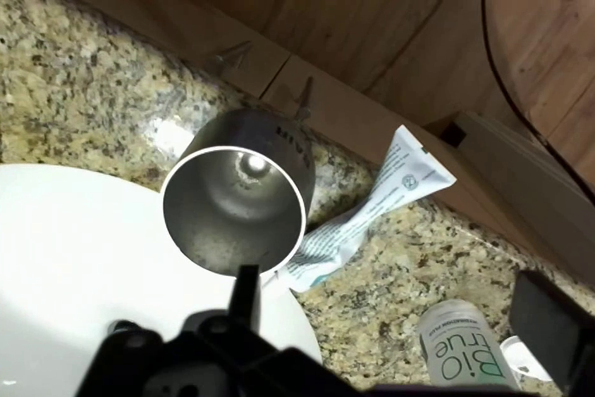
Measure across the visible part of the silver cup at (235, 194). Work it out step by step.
True size: about 10.5 cm
Endpoints: (218, 273), (255, 109)
Size in the image = sqrt((255 - 218)^2 + (273 - 109)^2) = 168 px
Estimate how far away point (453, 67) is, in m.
1.126
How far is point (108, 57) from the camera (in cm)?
33.2
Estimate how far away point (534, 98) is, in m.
1.148
